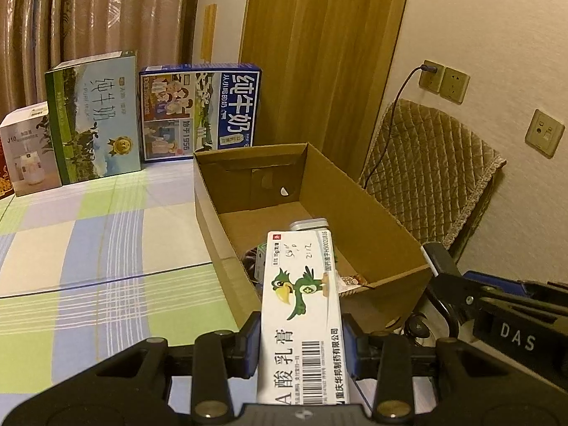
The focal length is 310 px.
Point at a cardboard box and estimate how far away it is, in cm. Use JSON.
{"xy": [249, 193], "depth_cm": 55.9}
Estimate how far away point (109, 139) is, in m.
0.556
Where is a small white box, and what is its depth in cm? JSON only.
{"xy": [303, 362], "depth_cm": 12.8}
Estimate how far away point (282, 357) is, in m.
0.131
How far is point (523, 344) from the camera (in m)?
0.101
